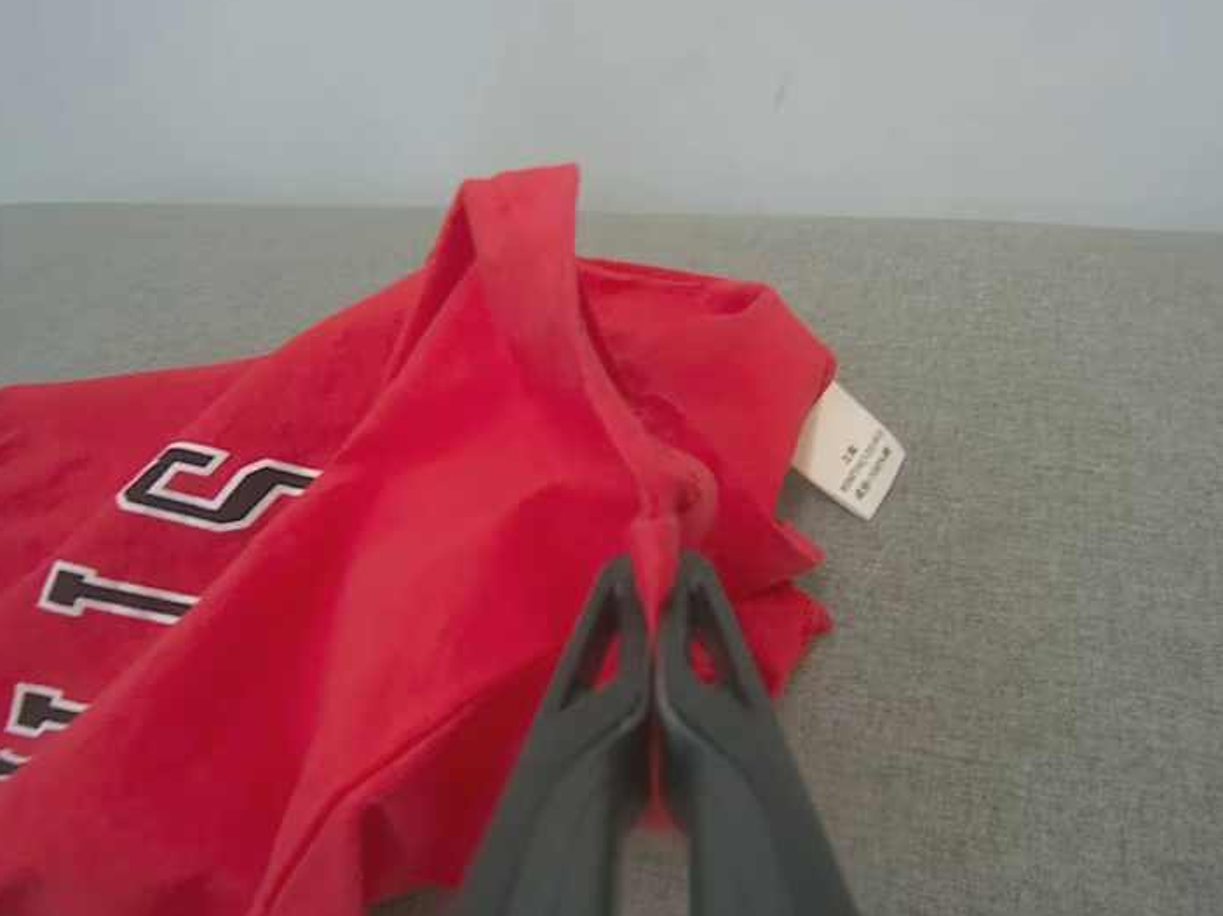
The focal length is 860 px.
Find the true width of the white label at (849, 453).
Answer: Approximately 3.0 centimetres
Distance from camera: which is greater, the white label at (849, 453) or the garment at (304, 646)?
Answer: The white label
